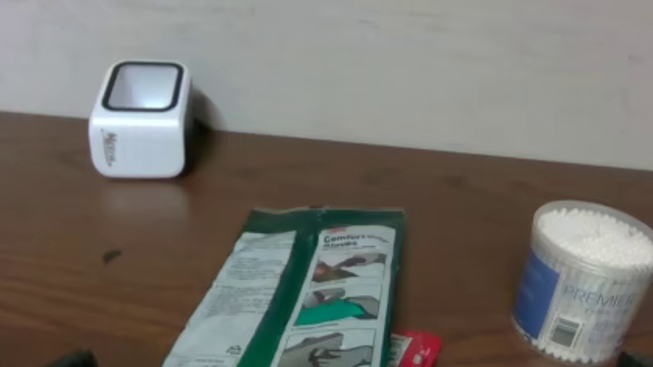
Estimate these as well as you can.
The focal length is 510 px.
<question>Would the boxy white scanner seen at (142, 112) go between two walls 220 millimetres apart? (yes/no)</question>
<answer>yes</answer>
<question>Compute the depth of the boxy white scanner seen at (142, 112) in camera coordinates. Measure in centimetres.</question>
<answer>48.0 centimetres</answer>
